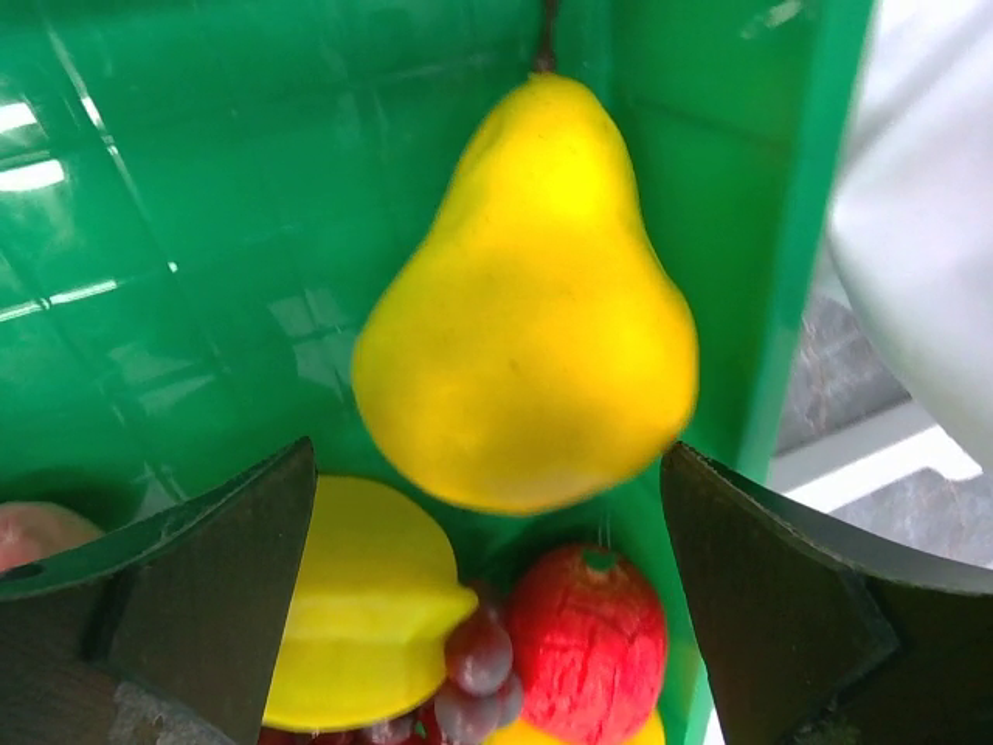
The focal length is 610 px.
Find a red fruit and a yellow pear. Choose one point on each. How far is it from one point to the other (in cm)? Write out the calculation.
Red fruit: at (584, 613), depth: about 20.3 cm
Yellow pear: at (525, 357), depth: about 11.1 cm
Offset across the image: about 8.7 cm
Depth offset = 20.3 - 11.1 = 9.2 cm
Distance = sqrt(offset across the image^2 + depth offset^2) = sqrt(8.7^2 + 9.2^2) = 12.7 cm
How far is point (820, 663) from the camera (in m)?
0.077
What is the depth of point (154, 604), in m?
0.079
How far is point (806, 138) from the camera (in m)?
0.102
